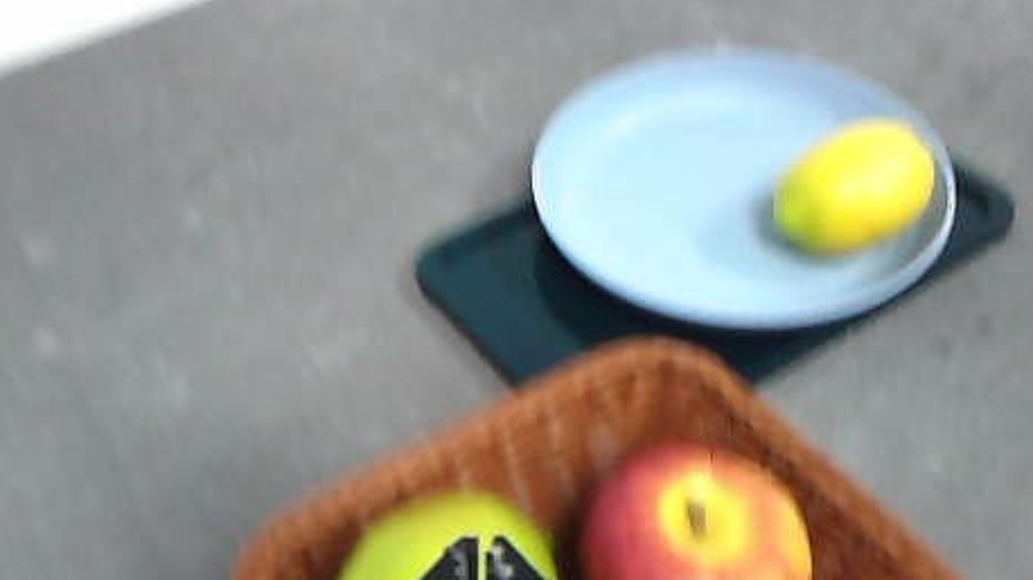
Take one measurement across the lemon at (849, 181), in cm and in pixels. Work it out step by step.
True span ≈ 5.3 cm
Opposite edges: (828, 138), (879, 241)
Span in the image = √((879 - 828)² + (241 - 138)²) = 115 px
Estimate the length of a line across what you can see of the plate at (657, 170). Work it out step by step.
True span ≈ 20.0 cm
Opposite edges: (533, 189), (955, 189)
Span in the image = 955 - 533 = 422 px
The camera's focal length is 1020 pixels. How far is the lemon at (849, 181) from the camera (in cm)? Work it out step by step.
Depth = focal length × true span / span in the image = 1020 × 5.3 / 115 = 47.0 cm
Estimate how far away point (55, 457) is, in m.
0.46
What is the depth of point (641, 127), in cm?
56.5
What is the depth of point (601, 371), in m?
0.38
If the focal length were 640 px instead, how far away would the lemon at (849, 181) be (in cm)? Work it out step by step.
Depth = focal length × true span / span in the image = 640 × 5.3 / 115 = 29.5 cm
